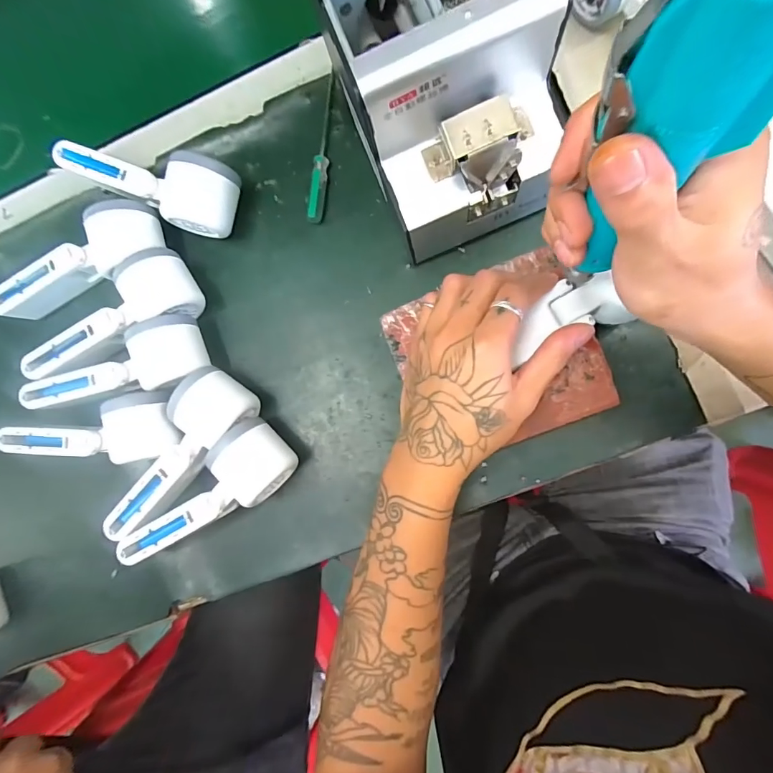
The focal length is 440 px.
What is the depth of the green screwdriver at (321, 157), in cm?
39.0
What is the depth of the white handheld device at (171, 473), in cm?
37.7
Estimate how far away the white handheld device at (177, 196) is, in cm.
39.1
